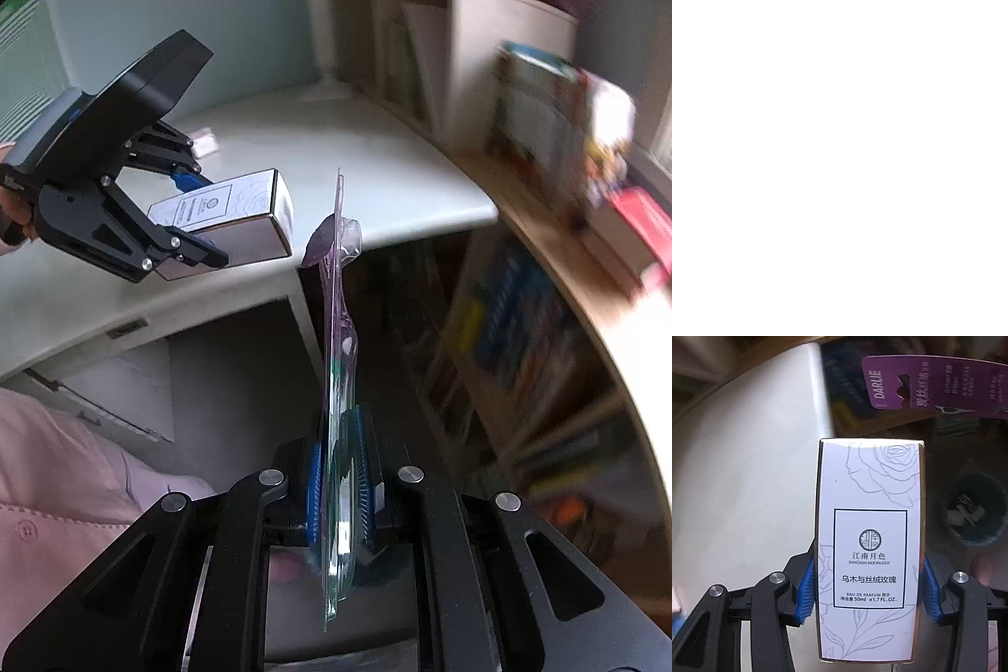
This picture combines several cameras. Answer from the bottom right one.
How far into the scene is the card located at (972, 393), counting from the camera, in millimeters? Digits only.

99

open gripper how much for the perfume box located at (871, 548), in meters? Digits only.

0.044

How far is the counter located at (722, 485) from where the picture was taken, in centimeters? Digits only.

21.9

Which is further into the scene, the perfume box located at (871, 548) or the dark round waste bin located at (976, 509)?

dark round waste bin

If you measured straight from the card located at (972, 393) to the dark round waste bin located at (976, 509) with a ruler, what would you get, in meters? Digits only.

0.775

